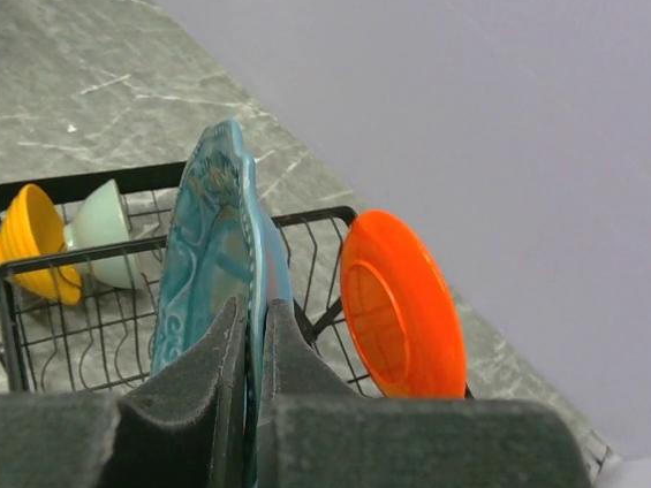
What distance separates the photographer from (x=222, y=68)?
79.5 cm

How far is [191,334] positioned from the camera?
0.264 meters

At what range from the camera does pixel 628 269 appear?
585mm

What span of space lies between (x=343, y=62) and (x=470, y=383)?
0.458m

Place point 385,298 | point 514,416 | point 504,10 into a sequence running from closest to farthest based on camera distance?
point 514,416, point 385,298, point 504,10

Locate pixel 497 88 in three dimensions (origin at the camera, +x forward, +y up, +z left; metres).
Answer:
(0.567, 0.171, -0.186)

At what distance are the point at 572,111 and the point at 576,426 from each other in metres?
0.438

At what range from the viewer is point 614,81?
0.499 m

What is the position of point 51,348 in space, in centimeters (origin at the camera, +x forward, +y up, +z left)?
(49.7, -11.0, 28.8)

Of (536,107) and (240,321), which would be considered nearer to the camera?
(240,321)

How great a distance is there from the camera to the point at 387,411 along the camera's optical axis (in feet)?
0.109

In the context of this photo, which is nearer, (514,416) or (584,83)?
(514,416)

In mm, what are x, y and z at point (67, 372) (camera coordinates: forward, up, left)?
(492, -133, 268)

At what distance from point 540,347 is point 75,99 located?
725mm

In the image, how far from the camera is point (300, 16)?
0.670 m

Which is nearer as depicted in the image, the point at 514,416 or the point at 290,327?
the point at 514,416

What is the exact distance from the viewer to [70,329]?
20.16 inches

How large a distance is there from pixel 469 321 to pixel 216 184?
589 mm

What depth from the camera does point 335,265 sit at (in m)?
0.691

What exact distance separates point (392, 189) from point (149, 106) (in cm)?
36.9

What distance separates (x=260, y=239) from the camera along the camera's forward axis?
0.142 meters

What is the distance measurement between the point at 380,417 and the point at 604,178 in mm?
597

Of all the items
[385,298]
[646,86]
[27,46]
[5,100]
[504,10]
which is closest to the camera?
[385,298]
